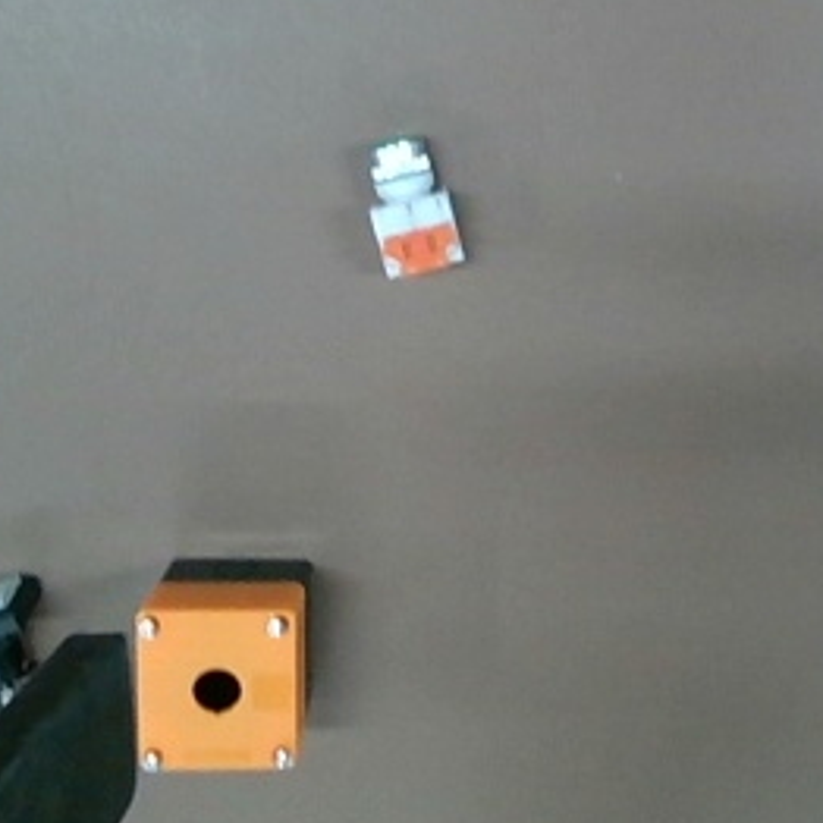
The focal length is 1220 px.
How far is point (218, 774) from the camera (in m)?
0.623
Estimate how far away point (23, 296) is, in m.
0.583
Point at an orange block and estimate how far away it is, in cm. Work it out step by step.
Position in the image: (224, 673)
Endpoints: (223, 560), (223, 768)
Span in the image = 768 - 560 = 208 px
Real span ≈ 9.6 cm
Depth = focal length · real span / span in the image = 1220 · 9.6 / 208 = 56.3 cm
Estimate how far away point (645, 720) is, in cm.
63.8
